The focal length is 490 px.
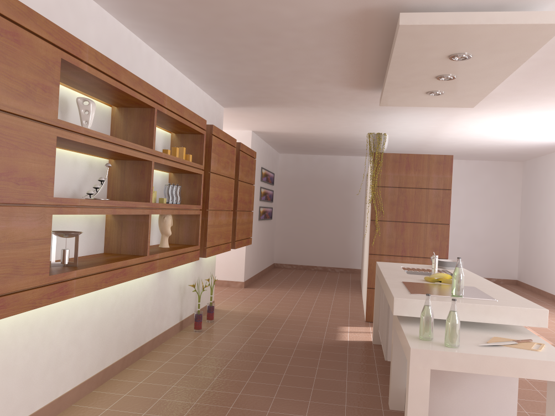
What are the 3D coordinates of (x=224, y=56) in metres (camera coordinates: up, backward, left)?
(1.24, -4.01, 0.43)

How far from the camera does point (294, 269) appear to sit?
416 inches

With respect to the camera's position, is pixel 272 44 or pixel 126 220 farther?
pixel 272 44

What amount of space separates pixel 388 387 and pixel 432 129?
427 cm

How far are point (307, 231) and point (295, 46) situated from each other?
23.5 feet

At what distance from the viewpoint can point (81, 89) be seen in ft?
8.91

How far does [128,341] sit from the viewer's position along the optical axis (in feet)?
12.3

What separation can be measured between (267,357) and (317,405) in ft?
3.39

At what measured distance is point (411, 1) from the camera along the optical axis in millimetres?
2813

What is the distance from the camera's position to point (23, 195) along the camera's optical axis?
6.31ft

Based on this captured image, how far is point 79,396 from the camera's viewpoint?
10.1 feet

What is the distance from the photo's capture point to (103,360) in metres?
3.38

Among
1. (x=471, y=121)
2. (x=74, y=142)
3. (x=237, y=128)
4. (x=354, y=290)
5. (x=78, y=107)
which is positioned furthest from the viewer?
(x=354, y=290)

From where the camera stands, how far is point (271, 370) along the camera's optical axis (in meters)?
3.85

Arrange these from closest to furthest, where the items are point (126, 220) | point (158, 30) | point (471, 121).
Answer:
point (126, 220) < point (158, 30) < point (471, 121)

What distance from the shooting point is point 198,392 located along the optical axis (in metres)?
3.32

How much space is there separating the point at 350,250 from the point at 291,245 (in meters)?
1.28

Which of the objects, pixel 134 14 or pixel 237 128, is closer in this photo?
pixel 134 14

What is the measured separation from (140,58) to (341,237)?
7423 millimetres

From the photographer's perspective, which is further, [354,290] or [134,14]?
[354,290]

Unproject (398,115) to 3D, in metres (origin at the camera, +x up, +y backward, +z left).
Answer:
(1.13, -6.04, -1.49)

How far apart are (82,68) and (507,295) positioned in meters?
2.77

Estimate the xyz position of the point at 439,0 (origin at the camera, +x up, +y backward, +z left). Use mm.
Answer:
(1176, -2787, -920)
